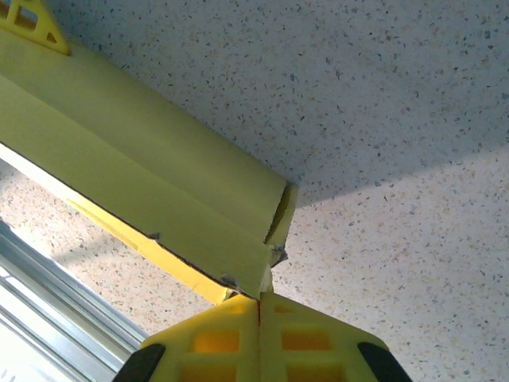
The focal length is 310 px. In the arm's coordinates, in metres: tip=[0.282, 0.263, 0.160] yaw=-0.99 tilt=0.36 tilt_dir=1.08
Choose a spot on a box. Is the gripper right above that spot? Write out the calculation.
Box: at (144, 183)
Where the gripper would land: (294, 211)
Offset right in the image ≈ -0.041 m
Offset up in the image ≈ 0.036 m
Image right, in the arm's axes = (cos(yaw), sin(yaw)) = (cos(-0.99), sin(-0.99)) = (0.549, -0.836)
Image up, in the arm's axes = (-sin(yaw), cos(yaw)) = (0.836, 0.549)
Move = offset right × image right + offset up × image up = -0.041 × (0.549, -0.836) + 0.036 × (0.836, 0.549) = (0.008, 0.054) m
Target = tip + move = (0.282, 0.263) + (0.008, 0.054) = (0.290, 0.317) m
Length of the move = √(0.008² + 0.054²) = 0.055 m
Lined up (within 0.02 m)? 0.055 ≥ 0.02, so no
